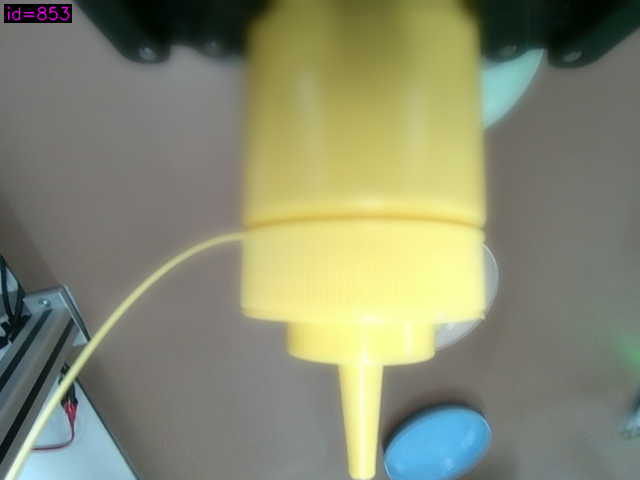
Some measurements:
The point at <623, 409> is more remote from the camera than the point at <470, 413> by 13 cm.
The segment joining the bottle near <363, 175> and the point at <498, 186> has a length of 48 cm.
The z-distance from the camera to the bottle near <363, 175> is 7 cm.
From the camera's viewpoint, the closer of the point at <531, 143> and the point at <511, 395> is the point at <531, 143>.
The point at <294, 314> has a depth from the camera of 8 cm.
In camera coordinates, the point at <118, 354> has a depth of 51 cm.
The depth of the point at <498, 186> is 50 cm.
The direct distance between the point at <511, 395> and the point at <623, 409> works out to 31 cm.
